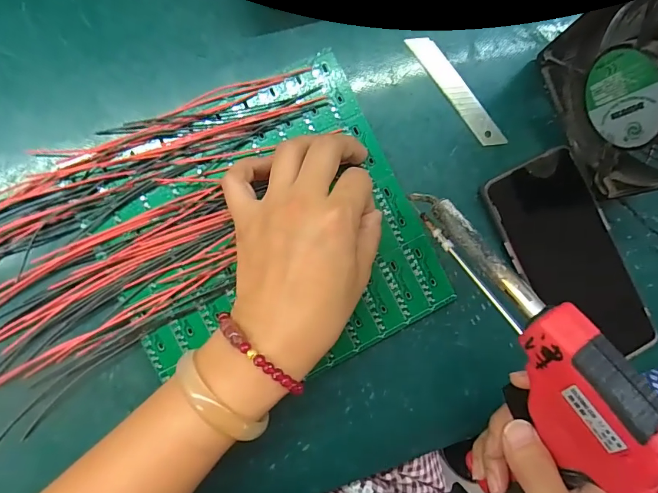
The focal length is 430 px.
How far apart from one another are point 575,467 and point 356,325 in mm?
148

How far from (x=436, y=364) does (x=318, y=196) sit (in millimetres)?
157

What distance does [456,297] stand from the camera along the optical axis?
302 millimetres

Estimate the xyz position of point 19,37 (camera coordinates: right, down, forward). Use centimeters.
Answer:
(-19.8, -13.4, 28.9)

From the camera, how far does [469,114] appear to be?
30.8 centimetres

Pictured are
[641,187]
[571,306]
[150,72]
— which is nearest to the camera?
[571,306]

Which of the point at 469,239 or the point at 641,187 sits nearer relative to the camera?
the point at 469,239

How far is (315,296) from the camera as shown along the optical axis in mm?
224

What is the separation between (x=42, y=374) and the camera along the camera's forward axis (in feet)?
0.929

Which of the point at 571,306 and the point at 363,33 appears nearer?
the point at 571,306

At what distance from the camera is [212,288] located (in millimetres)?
287

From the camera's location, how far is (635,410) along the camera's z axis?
178mm

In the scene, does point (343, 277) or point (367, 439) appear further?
point (367, 439)

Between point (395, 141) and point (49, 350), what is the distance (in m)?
0.266

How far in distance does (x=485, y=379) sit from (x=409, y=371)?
55mm

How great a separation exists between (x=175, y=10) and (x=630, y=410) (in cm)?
34.9

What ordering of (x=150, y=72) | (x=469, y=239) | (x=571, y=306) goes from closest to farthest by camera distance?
1. (x=571, y=306)
2. (x=469, y=239)
3. (x=150, y=72)

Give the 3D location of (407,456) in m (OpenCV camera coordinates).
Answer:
(0.055, 0.147, 0.295)

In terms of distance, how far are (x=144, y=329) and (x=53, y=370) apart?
0.061 metres

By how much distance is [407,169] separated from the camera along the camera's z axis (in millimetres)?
305

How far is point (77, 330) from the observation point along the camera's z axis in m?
0.284

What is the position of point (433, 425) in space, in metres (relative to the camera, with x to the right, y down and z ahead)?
(0.075, 0.127, 0.297)

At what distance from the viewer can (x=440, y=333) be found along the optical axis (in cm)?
30.3
